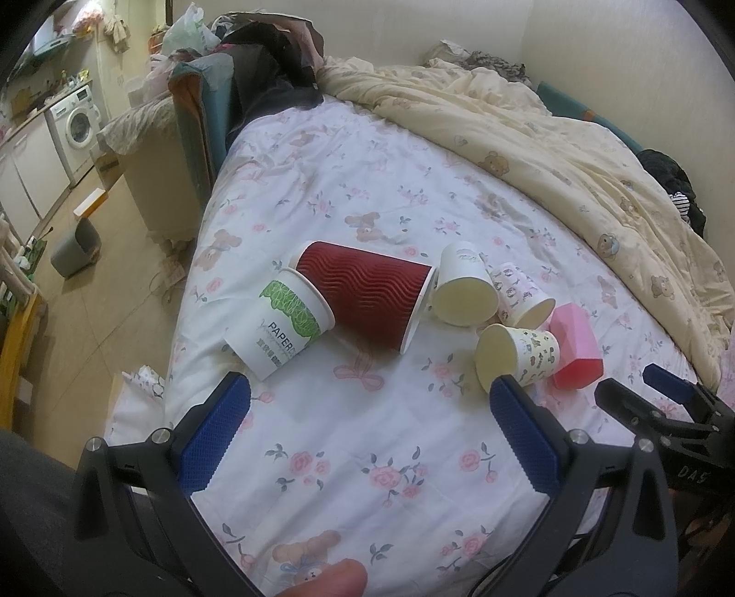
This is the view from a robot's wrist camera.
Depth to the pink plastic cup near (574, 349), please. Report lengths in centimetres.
24.4 centimetres
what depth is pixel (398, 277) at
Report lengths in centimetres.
23.3 centimetres
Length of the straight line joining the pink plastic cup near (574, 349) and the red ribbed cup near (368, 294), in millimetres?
233 millimetres
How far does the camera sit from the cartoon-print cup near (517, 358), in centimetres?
21.7 centimetres
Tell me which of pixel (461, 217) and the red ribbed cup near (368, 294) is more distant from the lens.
pixel (461, 217)
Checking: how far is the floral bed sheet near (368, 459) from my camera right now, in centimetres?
20.4 centimetres
